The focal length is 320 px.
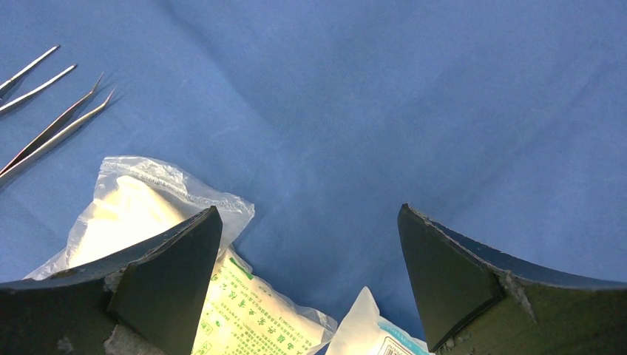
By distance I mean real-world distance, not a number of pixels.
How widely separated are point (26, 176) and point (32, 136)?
0.026m

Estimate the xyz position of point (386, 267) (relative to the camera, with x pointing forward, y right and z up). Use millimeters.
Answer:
(230, 54, -64)

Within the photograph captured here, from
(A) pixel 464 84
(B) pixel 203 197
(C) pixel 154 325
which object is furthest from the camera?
(A) pixel 464 84

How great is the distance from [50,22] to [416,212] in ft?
0.813

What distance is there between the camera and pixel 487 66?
230mm

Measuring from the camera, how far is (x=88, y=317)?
0.062 metres

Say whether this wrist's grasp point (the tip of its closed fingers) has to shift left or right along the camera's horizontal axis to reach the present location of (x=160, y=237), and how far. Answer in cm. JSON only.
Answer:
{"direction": "left", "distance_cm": 4.8}

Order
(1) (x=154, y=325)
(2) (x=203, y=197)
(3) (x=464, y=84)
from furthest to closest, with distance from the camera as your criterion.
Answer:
(3) (x=464, y=84) → (2) (x=203, y=197) → (1) (x=154, y=325)

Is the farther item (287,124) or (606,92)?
(606,92)

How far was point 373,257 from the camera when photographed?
22.9cm

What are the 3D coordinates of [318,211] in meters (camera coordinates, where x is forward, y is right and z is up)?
(0.224, 0.004, -0.023)

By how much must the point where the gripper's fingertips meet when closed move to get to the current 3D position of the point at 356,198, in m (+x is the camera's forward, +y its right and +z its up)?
(0.076, 0.033, 0.003)

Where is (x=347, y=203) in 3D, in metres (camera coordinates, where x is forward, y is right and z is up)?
(0.225, 0.025, -0.017)

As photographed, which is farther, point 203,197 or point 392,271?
point 392,271

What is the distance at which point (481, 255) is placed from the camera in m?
0.087

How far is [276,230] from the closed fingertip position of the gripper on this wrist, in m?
0.078

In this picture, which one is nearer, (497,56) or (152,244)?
(152,244)

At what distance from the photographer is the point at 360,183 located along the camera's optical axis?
225 millimetres

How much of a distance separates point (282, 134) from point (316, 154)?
0.088ft

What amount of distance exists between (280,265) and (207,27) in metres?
0.168

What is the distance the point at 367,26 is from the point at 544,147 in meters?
0.160

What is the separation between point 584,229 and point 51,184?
15.11 inches

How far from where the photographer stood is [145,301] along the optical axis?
82 mm

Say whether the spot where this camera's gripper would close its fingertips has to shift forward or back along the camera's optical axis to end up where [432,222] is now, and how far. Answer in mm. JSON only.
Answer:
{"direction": "back", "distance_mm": 31}

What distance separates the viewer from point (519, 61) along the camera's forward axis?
232 mm

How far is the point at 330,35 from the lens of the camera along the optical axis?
8.61 inches

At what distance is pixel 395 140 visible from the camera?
22.6 cm
